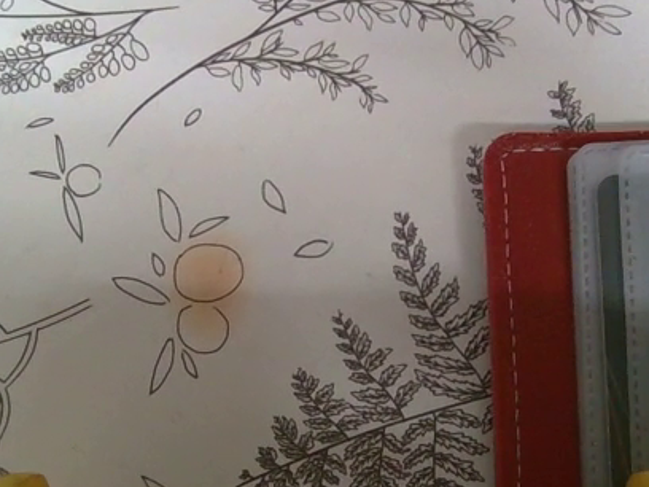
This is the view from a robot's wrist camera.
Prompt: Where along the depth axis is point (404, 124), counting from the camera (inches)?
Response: 4.5 inches or so.

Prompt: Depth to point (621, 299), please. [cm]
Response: Around 9.8 centimetres.

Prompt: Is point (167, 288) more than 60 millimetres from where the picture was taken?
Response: Yep.

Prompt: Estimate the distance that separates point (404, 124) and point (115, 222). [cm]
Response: I'd say 5.6 centimetres.

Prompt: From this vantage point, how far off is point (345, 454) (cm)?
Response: 10.4 centimetres or so.

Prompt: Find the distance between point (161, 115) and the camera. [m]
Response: Depth: 0.120 metres.

